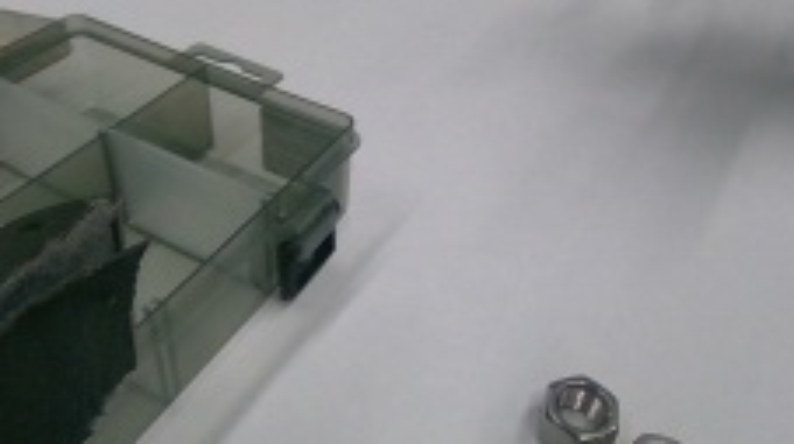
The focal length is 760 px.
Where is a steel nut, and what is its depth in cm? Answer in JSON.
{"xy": [578, 407], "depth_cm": 22.4}
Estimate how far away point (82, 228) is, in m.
0.08
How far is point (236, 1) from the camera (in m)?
0.41
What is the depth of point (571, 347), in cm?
24.8
